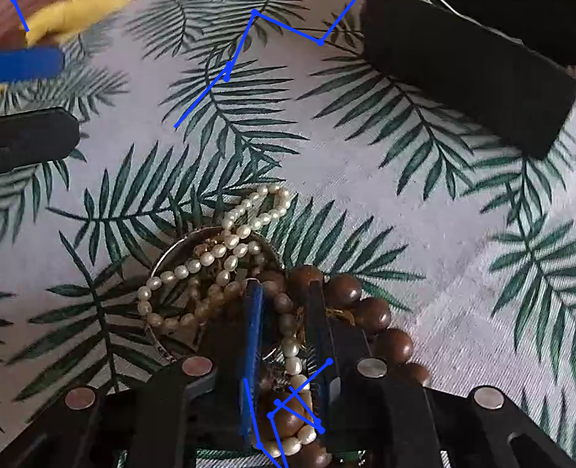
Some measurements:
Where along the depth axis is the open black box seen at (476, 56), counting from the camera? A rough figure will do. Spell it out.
Six inches.
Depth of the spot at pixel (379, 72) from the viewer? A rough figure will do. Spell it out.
Eight inches.
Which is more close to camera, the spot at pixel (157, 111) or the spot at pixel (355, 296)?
The spot at pixel (355, 296).
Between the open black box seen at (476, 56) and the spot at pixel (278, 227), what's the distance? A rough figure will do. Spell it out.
Five inches.
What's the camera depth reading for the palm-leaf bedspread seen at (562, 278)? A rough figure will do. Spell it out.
Five inches.
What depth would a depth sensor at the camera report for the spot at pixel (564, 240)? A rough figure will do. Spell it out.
Six inches.
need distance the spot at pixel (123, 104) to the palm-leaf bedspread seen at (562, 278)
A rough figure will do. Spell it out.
Ten inches.
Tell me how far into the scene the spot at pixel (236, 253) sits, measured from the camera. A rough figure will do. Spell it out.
Six inches.
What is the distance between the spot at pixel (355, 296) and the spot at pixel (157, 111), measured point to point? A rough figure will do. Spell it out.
Six inches.
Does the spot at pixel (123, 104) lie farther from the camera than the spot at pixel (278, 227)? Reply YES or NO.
YES.
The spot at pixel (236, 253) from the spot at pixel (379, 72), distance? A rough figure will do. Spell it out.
Six inches.
